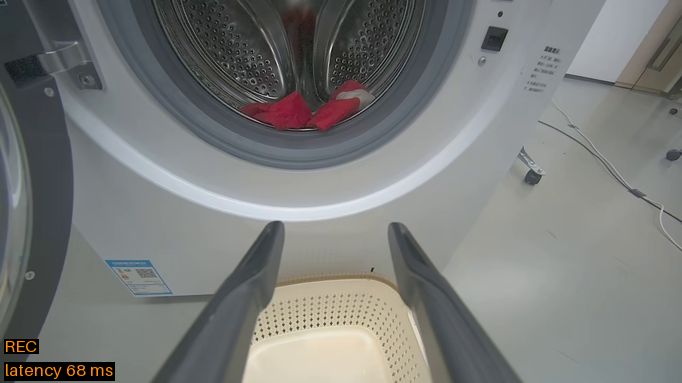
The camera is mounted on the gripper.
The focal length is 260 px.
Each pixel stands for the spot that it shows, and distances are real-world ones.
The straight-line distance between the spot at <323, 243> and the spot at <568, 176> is 110.5 cm.
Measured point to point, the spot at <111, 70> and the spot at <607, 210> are 130.3 cm apart.
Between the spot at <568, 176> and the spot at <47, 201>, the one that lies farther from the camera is the spot at <568, 176>.
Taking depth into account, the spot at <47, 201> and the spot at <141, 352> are 32.1 cm apart.
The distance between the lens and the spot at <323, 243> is 39.5 cm.
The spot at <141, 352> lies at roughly 38.7 cm from the camera.
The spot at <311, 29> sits 49.0 cm from the camera.
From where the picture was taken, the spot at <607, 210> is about 85.2 cm away.
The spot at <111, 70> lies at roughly 23.4 cm from the camera.
